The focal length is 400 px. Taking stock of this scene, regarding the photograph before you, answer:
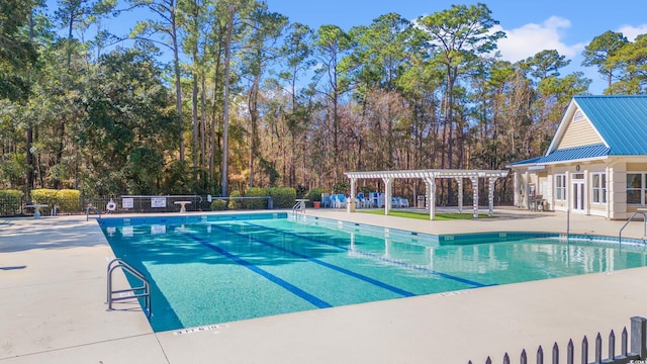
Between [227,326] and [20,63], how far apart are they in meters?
14.3

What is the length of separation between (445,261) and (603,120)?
11.6m

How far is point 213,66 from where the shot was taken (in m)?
21.7

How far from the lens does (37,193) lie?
15.7 metres

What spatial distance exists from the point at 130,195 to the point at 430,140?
17.1 metres

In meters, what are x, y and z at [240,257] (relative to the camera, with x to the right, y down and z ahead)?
(-1.85, 1.67, 8.93)

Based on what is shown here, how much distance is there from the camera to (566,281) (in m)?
5.57

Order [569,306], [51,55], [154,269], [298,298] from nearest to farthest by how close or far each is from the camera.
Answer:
[569,306] → [298,298] → [154,269] → [51,55]

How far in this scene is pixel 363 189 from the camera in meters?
23.8

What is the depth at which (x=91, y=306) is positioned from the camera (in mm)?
4301

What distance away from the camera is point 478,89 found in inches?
1024

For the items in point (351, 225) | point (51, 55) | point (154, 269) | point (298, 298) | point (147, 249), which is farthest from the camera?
point (51, 55)

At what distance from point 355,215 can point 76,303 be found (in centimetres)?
1220

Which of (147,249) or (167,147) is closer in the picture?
(147,249)

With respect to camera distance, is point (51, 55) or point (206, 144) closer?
point (51, 55)

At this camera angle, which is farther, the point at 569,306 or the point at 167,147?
the point at 167,147

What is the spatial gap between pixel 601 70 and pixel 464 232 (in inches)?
901

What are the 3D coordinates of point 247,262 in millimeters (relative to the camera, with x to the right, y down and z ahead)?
(-1596, 1680, 8398)

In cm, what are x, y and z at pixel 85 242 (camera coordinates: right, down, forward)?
(-531, 134, 897)

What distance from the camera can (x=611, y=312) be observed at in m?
4.14

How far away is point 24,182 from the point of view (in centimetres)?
2002

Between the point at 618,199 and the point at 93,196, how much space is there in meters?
20.5

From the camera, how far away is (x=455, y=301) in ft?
14.9
